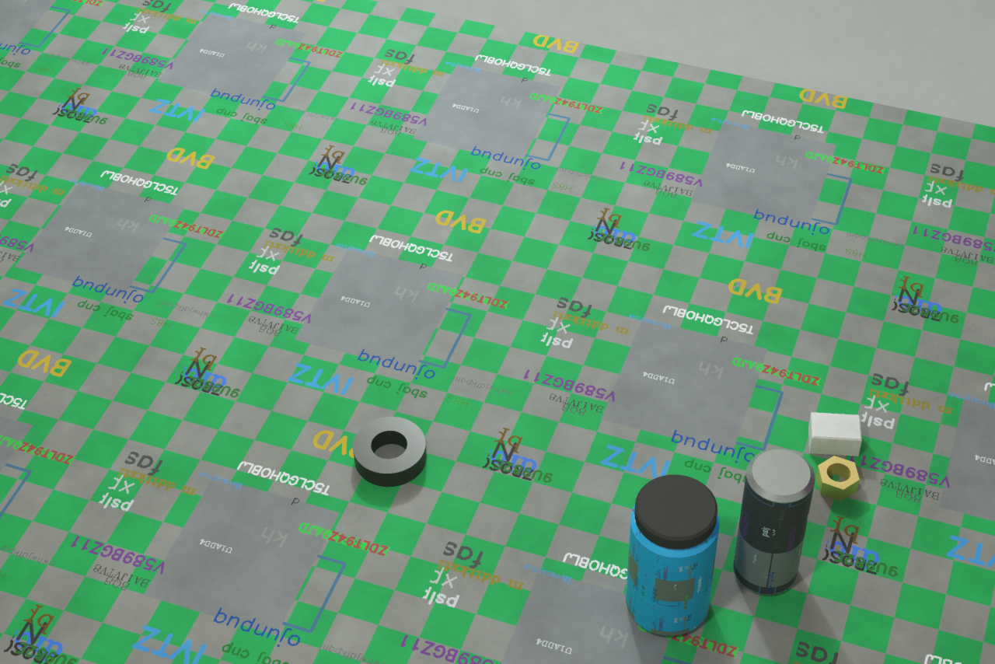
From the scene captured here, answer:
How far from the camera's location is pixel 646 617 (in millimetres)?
1360

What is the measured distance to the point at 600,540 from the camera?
144.0cm

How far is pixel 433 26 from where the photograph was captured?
6.317ft

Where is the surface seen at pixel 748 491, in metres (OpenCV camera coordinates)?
(0.195, 0.124, 1.320)

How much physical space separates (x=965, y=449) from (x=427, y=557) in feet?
1.587

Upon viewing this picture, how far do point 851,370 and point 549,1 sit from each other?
67.46 inches

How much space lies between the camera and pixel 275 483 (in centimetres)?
148.9

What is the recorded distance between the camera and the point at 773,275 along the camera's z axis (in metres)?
1.648

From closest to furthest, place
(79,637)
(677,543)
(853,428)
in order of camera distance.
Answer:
(677,543) < (79,637) < (853,428)

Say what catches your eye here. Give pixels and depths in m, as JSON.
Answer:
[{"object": "can", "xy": [773, 520], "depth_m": 1.320}, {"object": "block", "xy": [835, 434], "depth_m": 1.482}]

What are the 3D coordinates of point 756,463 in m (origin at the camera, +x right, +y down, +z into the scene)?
(0.202, 0.102, 1.324)

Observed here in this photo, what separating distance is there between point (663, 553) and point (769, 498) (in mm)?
94

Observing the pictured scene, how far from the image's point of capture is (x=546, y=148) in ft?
5.841

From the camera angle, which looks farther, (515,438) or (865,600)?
(515,438)

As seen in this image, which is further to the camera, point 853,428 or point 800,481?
point 853,428

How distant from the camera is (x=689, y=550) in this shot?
1.289m

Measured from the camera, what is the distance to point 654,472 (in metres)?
1.489

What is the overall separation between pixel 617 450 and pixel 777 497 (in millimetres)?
231
